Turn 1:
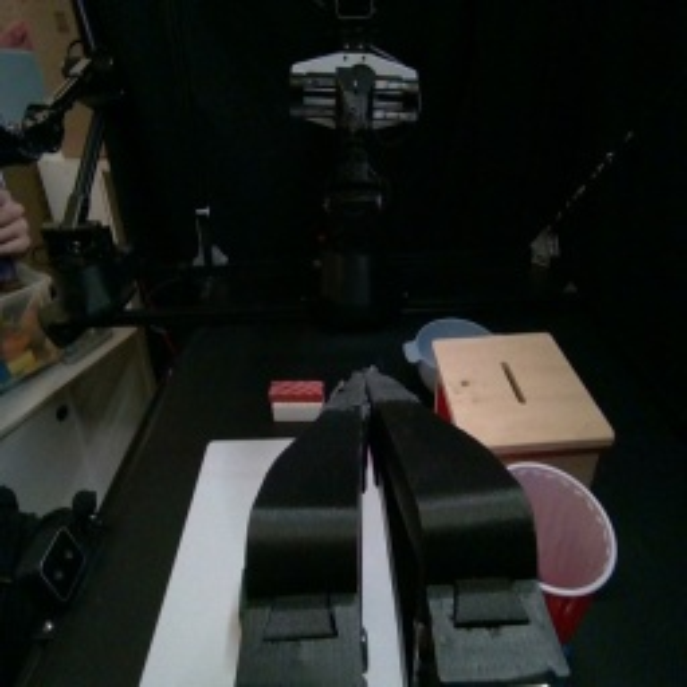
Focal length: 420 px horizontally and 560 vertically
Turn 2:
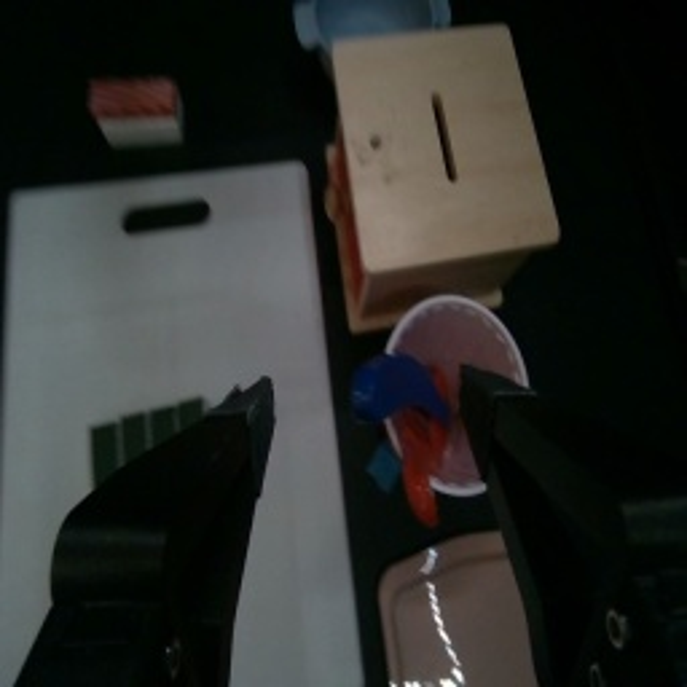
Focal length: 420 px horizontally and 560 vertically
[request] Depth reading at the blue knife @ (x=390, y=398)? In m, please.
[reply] 0.256m.
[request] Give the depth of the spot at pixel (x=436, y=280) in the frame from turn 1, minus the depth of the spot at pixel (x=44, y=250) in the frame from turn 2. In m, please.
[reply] 0.492m.
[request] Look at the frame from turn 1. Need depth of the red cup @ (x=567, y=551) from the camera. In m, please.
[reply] 0.376m.
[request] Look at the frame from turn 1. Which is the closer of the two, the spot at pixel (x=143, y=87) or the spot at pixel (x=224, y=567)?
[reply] The spot at pixel (x=224, y=567).
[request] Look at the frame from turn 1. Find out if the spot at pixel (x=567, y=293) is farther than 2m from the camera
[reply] No.
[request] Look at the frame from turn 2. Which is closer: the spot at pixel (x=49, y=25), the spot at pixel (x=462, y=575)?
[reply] The spot at pixel (x=462, y=575).
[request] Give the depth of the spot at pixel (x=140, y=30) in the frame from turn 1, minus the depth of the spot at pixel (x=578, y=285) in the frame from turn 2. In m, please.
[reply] 0.369m.
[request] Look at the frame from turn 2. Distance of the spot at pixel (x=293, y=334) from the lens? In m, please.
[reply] 0.394m.
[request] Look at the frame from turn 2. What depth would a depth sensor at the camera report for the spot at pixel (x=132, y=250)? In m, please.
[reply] 0.399m.
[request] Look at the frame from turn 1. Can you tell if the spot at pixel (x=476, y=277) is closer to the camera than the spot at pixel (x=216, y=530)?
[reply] No.
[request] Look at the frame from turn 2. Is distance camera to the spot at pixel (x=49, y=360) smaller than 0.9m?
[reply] Yes.
